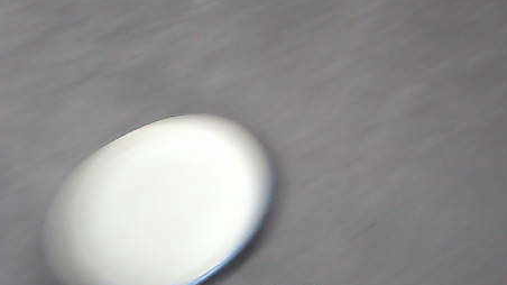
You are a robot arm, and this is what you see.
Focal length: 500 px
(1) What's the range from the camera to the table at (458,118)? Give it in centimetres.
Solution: 54.5 cm
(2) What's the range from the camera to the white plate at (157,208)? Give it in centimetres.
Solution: 53.1 cm
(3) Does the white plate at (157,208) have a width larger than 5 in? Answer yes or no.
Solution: Yes
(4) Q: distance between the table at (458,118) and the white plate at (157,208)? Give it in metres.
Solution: 0.334 m
